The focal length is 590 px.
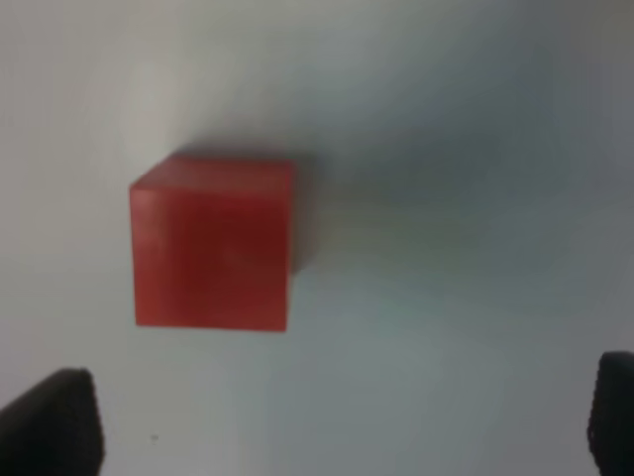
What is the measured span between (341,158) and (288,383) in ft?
0.24

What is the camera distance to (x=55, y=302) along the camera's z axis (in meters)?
0.18

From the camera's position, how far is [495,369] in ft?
0.61

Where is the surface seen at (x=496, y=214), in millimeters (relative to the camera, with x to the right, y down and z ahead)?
(52, -8, 171)

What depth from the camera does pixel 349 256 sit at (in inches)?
6.95

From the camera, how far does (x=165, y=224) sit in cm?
14.3

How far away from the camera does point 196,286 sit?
0.15m

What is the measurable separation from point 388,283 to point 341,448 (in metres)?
0.06

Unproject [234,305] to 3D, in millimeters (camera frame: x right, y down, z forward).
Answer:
(-20, 16, 148)

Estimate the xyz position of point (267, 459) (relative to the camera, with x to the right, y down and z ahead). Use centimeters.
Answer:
(-1.5, 7.0, 19.5)

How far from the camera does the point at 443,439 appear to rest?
0.631ft

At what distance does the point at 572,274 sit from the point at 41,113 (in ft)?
0.52

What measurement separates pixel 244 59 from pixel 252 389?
0.10 m

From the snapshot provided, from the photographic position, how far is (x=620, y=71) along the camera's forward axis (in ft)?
0.51

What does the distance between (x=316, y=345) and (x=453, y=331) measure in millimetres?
42

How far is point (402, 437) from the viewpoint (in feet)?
0.63

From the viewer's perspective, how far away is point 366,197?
0.17m

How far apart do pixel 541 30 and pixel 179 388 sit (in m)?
0.15
